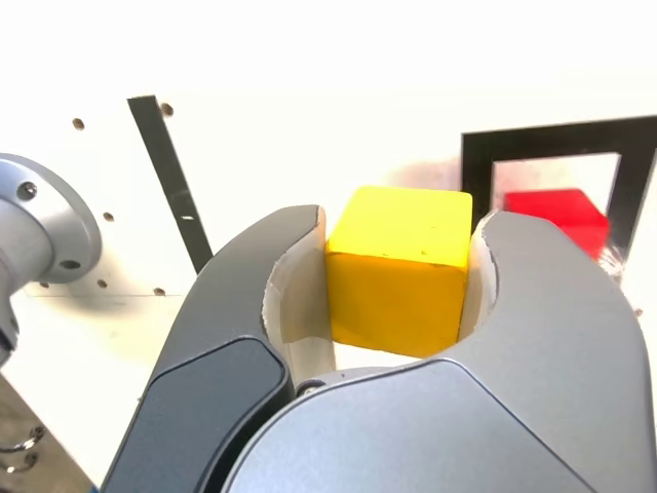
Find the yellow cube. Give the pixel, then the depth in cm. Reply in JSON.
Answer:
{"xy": [399, 265], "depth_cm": 10.8}

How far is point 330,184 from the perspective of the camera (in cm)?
24.5

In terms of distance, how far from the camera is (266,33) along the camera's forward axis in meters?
0.206

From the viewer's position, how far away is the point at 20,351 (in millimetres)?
405

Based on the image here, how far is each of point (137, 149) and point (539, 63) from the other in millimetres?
234

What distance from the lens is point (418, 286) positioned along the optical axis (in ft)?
0.359

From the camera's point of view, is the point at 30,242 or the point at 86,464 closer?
the point at 30,242

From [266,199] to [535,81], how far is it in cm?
16.3

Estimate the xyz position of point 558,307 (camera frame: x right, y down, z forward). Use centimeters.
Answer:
(4.1, 1.1, 7.0)

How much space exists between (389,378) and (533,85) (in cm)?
19.3

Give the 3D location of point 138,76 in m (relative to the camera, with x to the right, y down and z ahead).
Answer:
(-0.108, -0.098, 0.230)

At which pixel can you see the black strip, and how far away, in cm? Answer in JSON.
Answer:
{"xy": [169, 180], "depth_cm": 26.3}

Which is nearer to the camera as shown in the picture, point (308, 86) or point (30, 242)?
point (308, 86)

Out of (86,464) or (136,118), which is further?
(86,464)

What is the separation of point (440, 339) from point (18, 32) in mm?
280

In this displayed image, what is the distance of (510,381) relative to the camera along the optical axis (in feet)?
0.193

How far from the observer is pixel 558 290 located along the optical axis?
0.244 ft

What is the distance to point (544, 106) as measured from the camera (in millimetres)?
202

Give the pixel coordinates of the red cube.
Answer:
(559, 218)

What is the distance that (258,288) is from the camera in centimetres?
8.6
